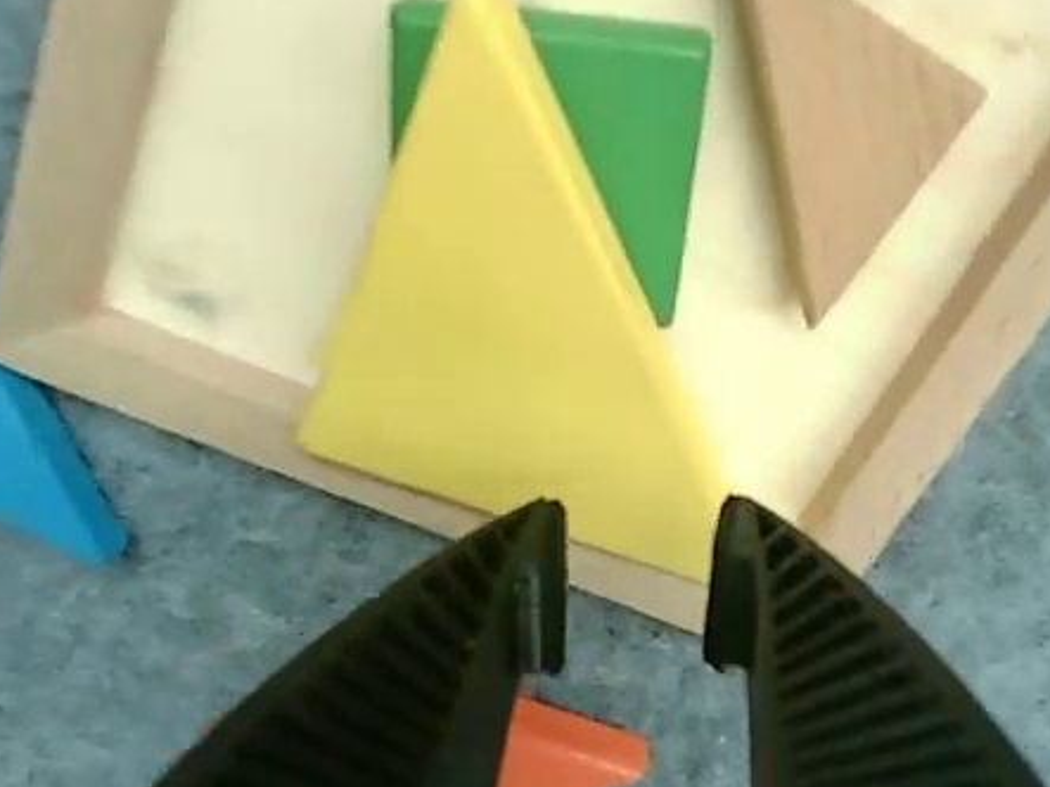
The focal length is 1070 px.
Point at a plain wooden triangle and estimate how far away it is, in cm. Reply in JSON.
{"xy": [868, 107], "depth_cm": 12.2}
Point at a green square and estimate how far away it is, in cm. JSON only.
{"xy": [631, 77], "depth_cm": 11.9}
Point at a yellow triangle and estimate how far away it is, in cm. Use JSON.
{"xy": [498, 373], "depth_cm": 13.6}
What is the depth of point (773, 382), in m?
0.146
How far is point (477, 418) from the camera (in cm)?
14.0
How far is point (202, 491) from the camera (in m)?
0.158
